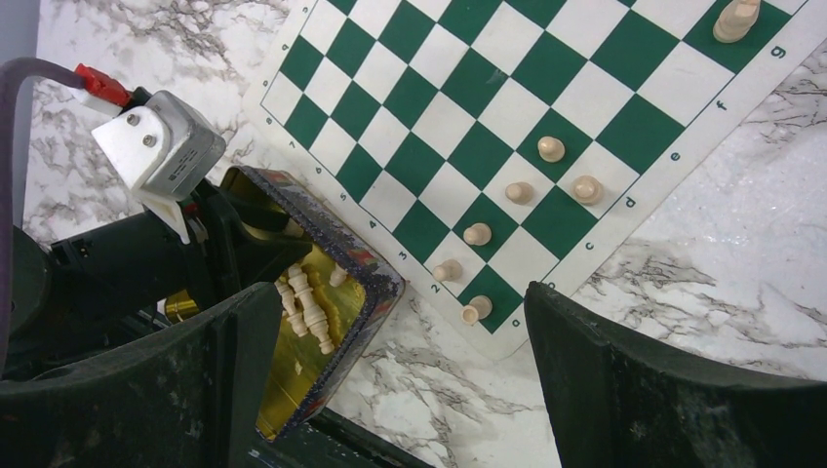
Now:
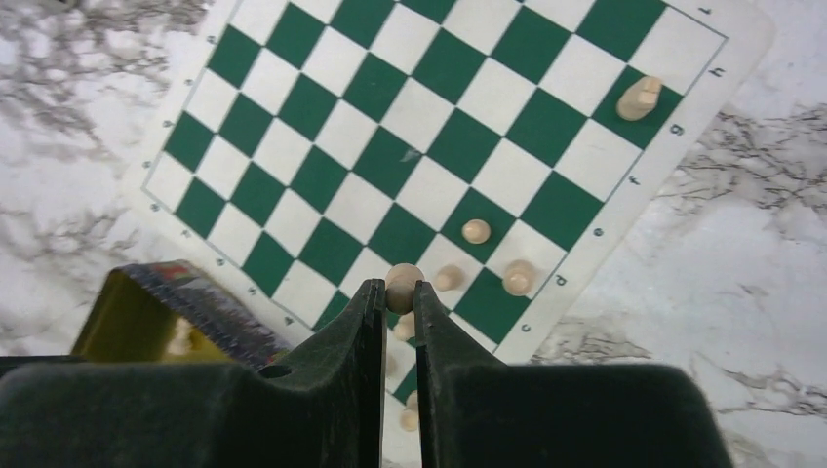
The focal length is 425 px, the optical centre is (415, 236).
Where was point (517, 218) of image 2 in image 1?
[593, 140]
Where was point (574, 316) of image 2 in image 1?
[640, 238]
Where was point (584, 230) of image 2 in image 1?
[661, 154]
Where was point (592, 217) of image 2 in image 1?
[671, 142]
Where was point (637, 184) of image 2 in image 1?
[724, 109]
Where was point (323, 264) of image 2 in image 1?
[406, 175]
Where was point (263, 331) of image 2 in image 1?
[345, 232]
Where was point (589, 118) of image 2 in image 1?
[681, 41]
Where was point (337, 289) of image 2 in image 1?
[417, 198]
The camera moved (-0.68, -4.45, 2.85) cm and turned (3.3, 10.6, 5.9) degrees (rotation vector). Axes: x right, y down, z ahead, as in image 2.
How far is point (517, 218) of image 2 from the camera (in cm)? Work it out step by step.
Match in image 1: (593, 140)
Lens distortion: small
Corrected for the turn = (593, 140) rotated by (-3.3, -10.6, -5.9) degrees = (496, 157)
Shift in y = 157 - 218 = -61 px
Pixels from centre = 157 - 236 = -79 px
Depth = (focal length × move down - pixels from centre × move ahead) / shift = (425 × (-4.45) - (-79) × 2.85) / (-61) = (-1891.25 - (-225.15)) / (-61) = -1666.1 / (-61) = 27.3 cm
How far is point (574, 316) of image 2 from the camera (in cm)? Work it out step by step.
Match in image 1: (640, 238)
Lens distortion: small
Corrected for the turn = (640, 238) rotated by (-3.3, -10.6, -5.9) degrees = (548, 244)
Shift in y = 244 - 316 = -72 px
Pixels from centre = 244 - 236 = 8 px
Depth = (focal length × move down - pixels from centre × move ahead) / shift = (425 × (-4.45) - 8 × 2.85) / (-72) = (-1891.25 - 22.8) / (-72) = -1914.05 / (-72) = 26.6 cm
